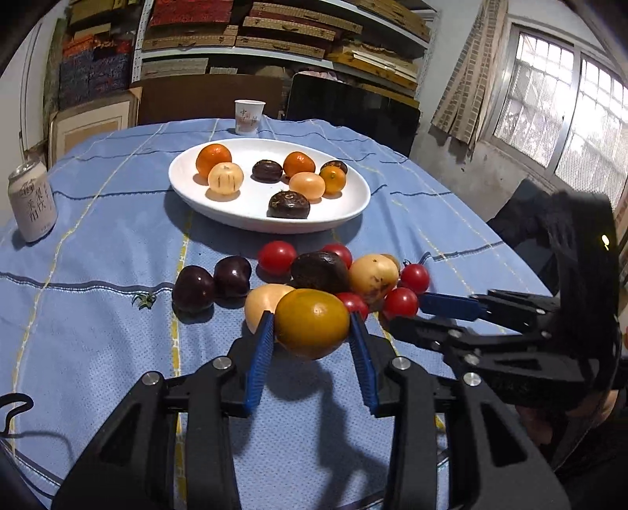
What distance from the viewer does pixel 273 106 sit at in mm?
1196

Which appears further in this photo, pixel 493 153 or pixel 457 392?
pixel 493 153

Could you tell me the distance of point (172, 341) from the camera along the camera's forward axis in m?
0.13

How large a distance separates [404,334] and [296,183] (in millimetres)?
210

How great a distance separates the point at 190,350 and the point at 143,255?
10.6cm

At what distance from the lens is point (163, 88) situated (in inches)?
34.52

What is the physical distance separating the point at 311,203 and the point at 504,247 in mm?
379

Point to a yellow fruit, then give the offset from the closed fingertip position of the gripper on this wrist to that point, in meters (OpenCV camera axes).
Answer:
(312,321), offset (0.001, -0.006, -0.024)

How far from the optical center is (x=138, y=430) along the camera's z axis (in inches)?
1.62

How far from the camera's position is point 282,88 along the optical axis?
114.5cm

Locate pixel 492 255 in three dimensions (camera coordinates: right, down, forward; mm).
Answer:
(306, -5, 320)

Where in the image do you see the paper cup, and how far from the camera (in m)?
(249, 116), 0.470 m

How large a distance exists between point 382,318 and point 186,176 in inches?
10.76

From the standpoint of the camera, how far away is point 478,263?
0.29m

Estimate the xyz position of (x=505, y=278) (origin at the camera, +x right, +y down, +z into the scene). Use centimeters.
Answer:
(30.0, 3.0, 28.0)

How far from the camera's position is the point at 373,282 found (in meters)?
0.18

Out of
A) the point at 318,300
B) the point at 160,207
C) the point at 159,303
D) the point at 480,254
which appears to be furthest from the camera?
the point at 480,254

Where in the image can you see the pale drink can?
(33,201)

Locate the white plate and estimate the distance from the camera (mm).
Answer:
(271, 219), 193 mm

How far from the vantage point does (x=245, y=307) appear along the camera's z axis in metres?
0.14

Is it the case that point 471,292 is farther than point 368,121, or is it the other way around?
point 368,121
